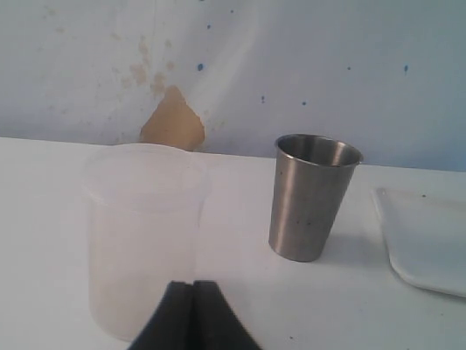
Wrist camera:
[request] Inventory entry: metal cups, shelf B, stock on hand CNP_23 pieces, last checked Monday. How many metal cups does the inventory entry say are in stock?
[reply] The entry lists CNP_23 pieces in stock.
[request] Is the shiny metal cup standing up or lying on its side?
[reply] Standing up
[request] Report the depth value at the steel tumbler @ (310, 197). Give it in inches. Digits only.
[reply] 16.7
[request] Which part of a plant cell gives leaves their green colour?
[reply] The chloroplasts
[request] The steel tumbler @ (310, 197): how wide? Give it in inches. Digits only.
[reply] 2.7
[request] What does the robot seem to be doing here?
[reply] Probably reaching for a cup
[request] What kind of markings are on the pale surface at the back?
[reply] Dark blue and tan spots
